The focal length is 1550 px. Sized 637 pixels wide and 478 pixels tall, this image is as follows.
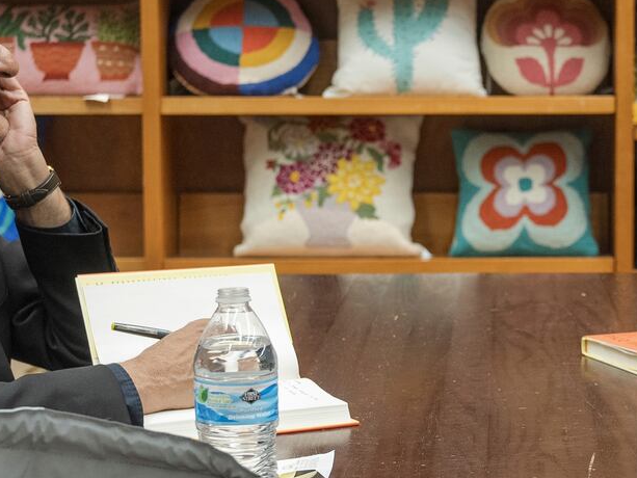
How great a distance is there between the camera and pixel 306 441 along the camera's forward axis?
1.69m

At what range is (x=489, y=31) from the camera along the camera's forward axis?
3.90 meters

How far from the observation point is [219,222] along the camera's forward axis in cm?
421

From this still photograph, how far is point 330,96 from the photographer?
3817 mm

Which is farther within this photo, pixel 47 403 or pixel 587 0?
pixel 587 0

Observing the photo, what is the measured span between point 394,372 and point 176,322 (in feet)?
0.94

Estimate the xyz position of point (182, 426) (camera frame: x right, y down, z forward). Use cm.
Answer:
(-14, 20, 167)

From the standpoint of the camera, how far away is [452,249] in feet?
12.9

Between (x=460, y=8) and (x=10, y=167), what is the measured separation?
203 cm

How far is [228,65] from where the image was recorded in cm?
386

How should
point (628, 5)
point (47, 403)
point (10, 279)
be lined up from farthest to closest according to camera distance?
point (628, 5)
point (10, 279)
point (47, 403)

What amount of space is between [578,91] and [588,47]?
12 cm

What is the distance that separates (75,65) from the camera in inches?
153

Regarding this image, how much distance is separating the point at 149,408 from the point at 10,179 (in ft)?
1.84

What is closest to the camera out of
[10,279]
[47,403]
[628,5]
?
[47,403]

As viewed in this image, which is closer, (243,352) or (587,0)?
(243,352)

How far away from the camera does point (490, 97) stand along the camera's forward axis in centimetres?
383

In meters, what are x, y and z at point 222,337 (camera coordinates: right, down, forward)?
(-0.10, 0.10, 1.60)

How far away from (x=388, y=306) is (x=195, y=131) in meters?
1.88

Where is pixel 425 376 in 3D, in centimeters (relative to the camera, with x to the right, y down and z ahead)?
(13, 17, 195)

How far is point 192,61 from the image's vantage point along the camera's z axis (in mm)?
3874

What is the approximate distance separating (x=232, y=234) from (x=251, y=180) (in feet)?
0.90

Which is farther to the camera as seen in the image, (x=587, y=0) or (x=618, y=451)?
(x=587, y=0)
